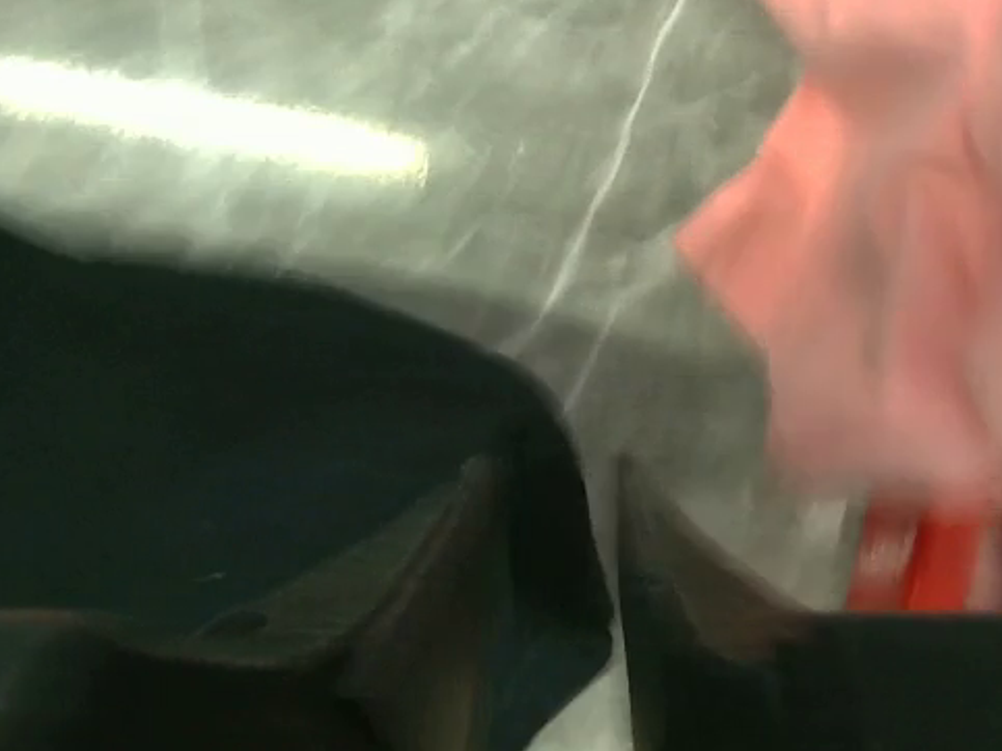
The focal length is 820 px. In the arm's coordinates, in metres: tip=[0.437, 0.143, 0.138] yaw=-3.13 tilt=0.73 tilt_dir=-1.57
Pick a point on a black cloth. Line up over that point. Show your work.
Black cloth: pixel (146, 440)
Going straight down, the gripper lands at: (566, 380)
Error right in the picture ≈ -0.132 m
Error up in the picture ≈ -0.017 m
Picture right, in the arm's axes = (cos(yaw), sin(yaw)) = (cos(-3.13), sin(-3.13)) = (-1.000, -0.012)
Picture up, in the arm's axes = (-sin(yaw), cos(yaw)) = (0.012, -1.000)
Move = error right × picture right + error up × picture up = -0.132 × (-1.000, -0.012) + (-0.017) × (0.012, -1.000) = (0.132, 0.019) m
Goal = tip + move = (0.437, 0.143) + (0.132, 0.019) = (0.569, 0.162) m
Length of the move = √(0.132² + 0.019²) = 0.133 m
Already lined up (within 0.02 m)? 0.133 ≥ 0.02, so no
